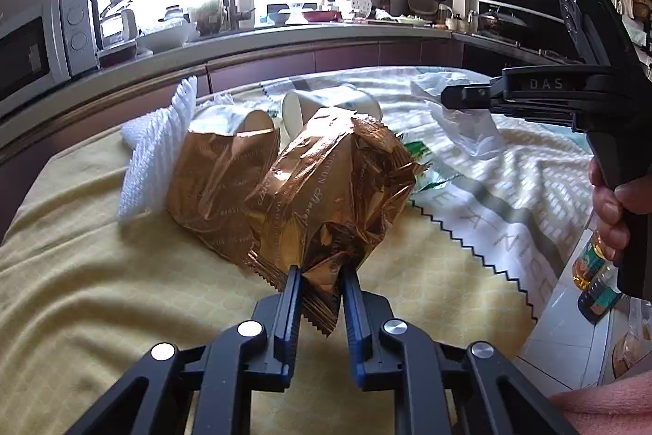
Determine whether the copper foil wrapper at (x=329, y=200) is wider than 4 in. no
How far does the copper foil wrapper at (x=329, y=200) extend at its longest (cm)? 8.9 cm or so.
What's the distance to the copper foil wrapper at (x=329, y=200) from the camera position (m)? Maybe 0.115 m.
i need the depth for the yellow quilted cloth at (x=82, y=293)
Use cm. 12.7 cm, roughly.
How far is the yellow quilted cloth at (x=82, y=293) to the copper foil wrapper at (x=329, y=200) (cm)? I'd say 16.3 cm.
